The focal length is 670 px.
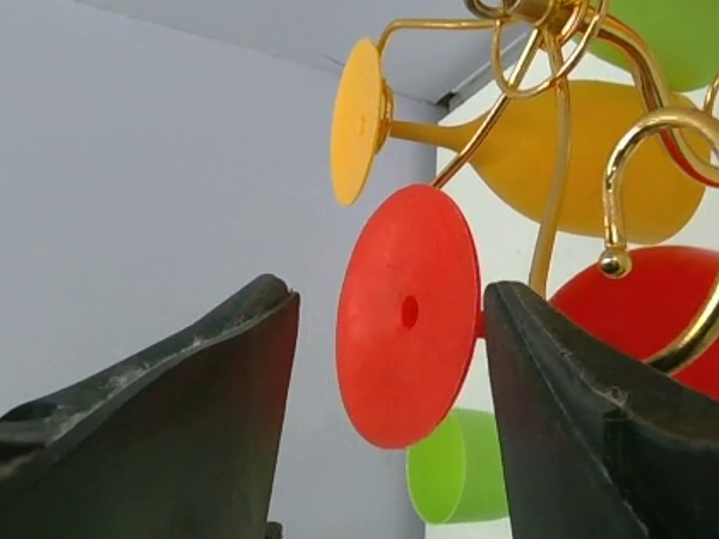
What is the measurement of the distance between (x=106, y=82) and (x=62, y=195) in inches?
5.76

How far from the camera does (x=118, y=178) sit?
768 mm

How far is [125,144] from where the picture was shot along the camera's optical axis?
779 millimetres

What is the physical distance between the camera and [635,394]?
0.083 meters

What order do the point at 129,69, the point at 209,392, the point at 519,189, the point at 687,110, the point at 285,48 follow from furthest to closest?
the point at 285,48
the point at 129,69
the point at 519,189
the point at 687,110
the point at 209,392

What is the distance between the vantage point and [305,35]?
0.837 meters

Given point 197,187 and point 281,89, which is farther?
point 281,89

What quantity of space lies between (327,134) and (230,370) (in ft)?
2.719

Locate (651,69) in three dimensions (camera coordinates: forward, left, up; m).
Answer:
(0.208, -0.095, 0.065)

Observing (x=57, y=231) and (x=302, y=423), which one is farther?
(x=302, y=423)

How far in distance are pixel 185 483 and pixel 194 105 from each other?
798mm

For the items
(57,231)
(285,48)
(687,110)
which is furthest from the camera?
(285,48)

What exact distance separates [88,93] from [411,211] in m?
0.685

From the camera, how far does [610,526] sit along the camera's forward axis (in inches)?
2.75

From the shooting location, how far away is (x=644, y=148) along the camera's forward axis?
308 mm

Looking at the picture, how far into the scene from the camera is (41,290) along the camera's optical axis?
713 mm

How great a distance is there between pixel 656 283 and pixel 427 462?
347 mm

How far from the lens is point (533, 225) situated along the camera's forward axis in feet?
2.313

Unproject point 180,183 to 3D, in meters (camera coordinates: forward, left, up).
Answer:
(0.800, 0.210, 0.102)

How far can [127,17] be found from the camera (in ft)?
2.650

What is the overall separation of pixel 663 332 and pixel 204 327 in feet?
0.505

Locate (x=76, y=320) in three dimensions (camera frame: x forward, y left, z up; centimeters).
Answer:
(72.2, 29.4, -5.2)

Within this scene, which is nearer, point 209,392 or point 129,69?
point 209,392
